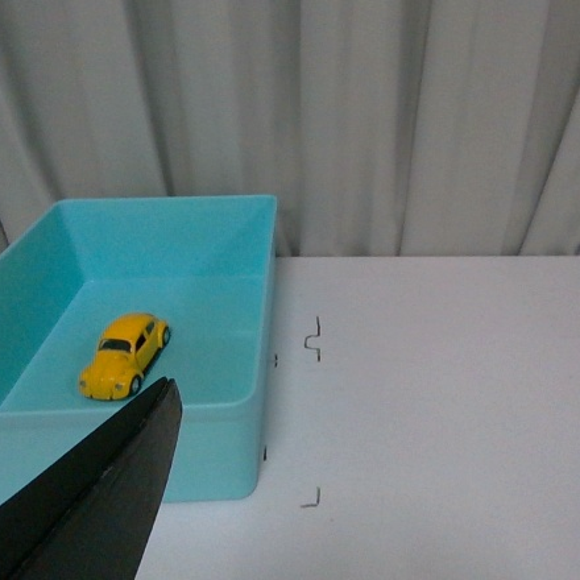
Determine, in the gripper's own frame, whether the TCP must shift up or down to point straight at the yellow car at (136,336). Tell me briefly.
Move the gripper down.
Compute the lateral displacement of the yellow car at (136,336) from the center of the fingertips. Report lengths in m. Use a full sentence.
For the fingers to line up with the yellow car at (136,336), the hand should shift 0.180m to the left.
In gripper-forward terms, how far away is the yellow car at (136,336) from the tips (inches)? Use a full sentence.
The approach depth from the fingertips to the yellow car at (136,336) is about 11.2in.
